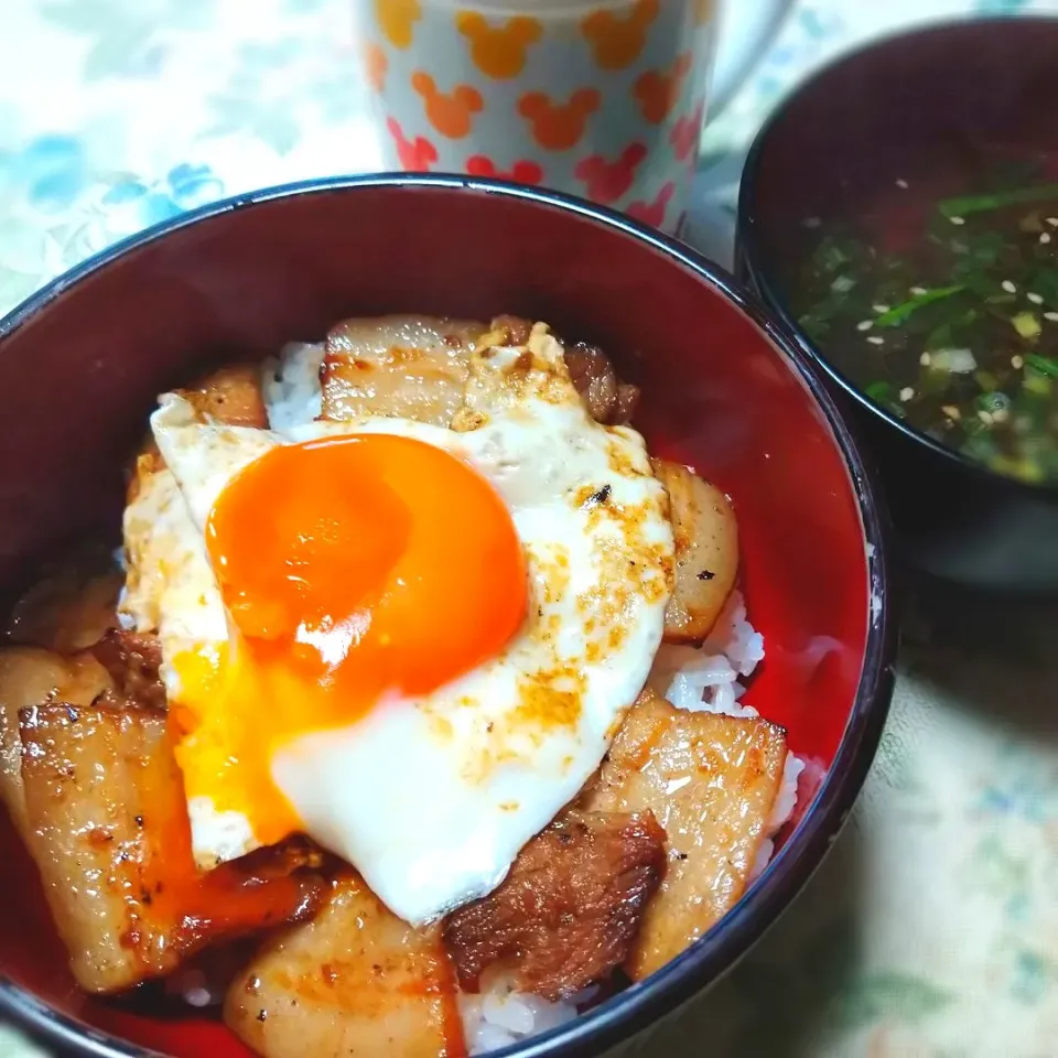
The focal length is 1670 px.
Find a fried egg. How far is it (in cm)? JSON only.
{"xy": [403, 622], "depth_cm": 25.6}
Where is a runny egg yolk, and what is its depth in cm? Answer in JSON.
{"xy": [339, 603], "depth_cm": 25.7}
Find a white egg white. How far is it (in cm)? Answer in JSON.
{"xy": [515, 702], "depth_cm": 26.0}
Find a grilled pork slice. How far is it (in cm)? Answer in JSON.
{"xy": [131, 850], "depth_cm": 25.3}
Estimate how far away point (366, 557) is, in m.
0.259
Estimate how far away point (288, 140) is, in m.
0.369
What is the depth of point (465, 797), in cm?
25.6
